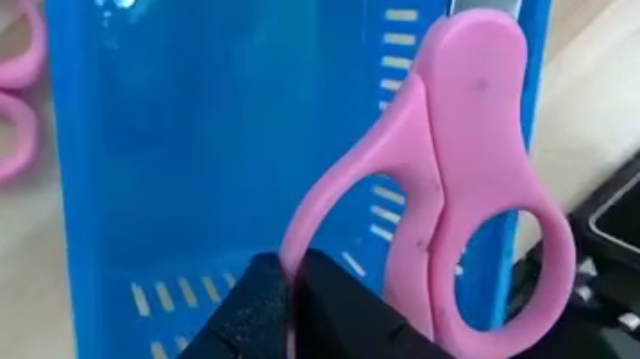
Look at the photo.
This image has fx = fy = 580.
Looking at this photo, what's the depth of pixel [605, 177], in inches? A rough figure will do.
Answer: Estimated at 11 in.
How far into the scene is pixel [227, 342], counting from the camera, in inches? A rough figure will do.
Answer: Roughly 3 in.
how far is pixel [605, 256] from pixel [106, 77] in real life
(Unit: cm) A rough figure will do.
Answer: Roughly 20 cm.
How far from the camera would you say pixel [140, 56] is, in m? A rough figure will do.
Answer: I'd say 0.16 m.
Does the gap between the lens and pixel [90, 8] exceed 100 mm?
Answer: yes
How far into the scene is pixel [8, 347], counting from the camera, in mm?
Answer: 165 mm, roughly.
